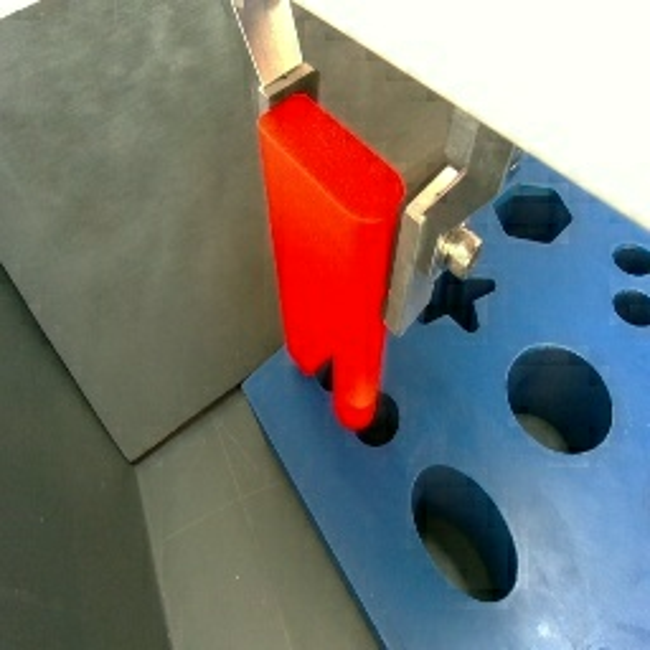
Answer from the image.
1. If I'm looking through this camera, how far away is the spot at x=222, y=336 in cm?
~26.2 centimeters
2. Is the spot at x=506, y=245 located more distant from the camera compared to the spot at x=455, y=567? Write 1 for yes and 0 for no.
1
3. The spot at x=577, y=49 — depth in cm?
~6.0 centimeters
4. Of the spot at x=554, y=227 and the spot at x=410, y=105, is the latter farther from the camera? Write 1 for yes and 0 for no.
1
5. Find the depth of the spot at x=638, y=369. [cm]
~17.8 centimeters
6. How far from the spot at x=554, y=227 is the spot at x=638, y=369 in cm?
~9.3 centimeters
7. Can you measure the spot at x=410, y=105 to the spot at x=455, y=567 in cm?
~23.2 centimeters
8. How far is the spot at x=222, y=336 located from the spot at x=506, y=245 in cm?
~17.9 centimeters
